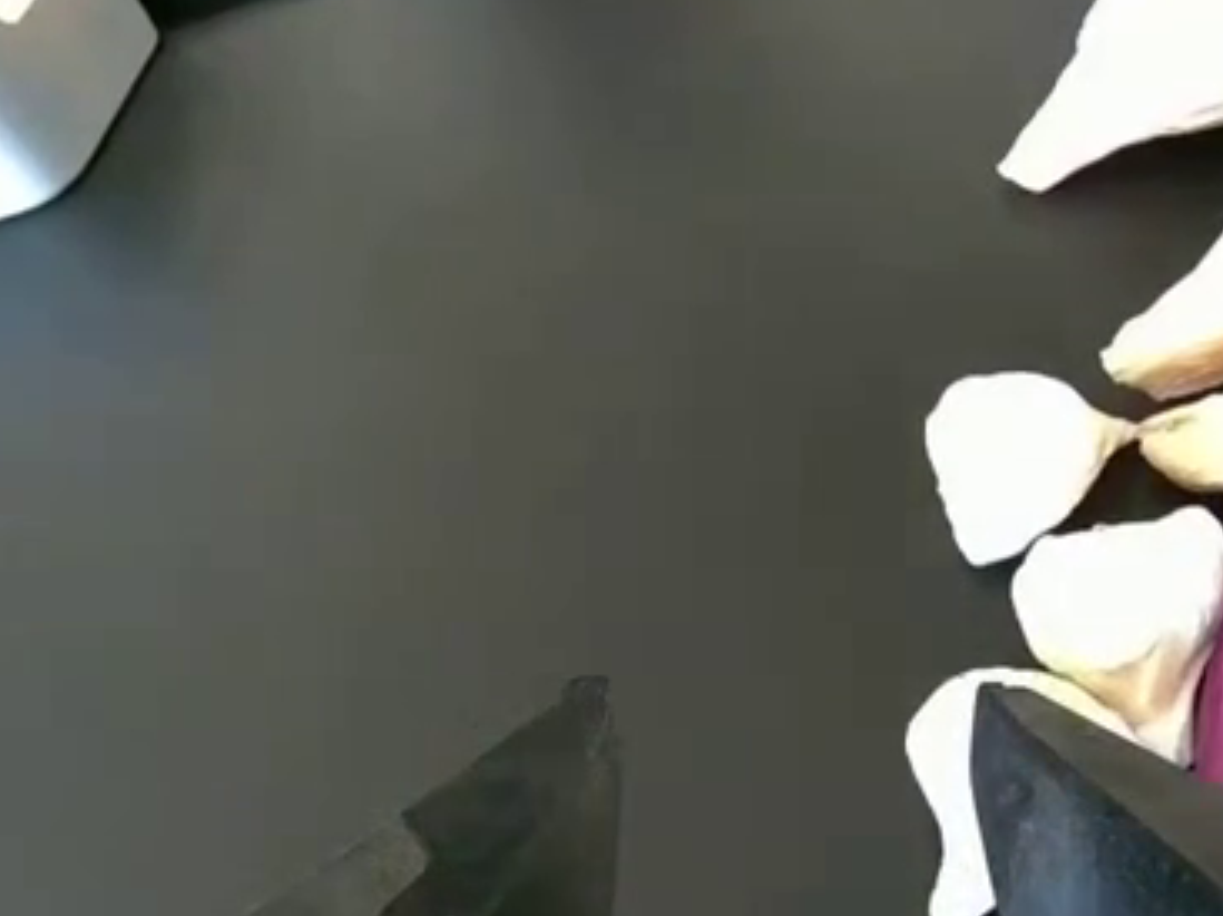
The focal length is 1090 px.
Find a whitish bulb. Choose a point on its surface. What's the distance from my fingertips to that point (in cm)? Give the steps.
Where the fingertips would meet: pixel (801, 732), depth ≈ 11.0 cm
Whitish bulb: pixel (1201, 21), depth ≈ 21.9 cm
Forward = object depth − fingertip depth = 21.9 − 11.0 = 10.9 cm
Right of the fingertips ≈ 9.2 cm
Down from the fingertips ≈ -12.5 cm
Total distance = √(forward² + right² + down²) = √(10.9² + 9.2² + (-12.5)²) = 19.0 cm
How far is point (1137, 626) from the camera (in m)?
0.154
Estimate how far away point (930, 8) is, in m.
0.302
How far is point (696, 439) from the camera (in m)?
0.241
